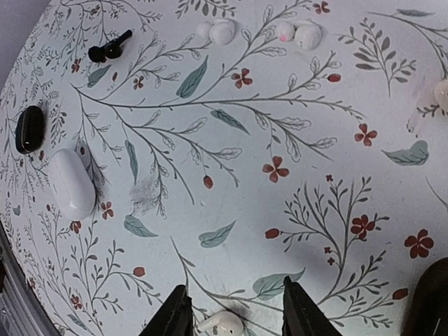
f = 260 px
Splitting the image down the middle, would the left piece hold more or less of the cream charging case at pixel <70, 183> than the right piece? more
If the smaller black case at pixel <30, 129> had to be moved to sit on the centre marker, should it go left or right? right
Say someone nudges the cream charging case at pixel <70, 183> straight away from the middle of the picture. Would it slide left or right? left
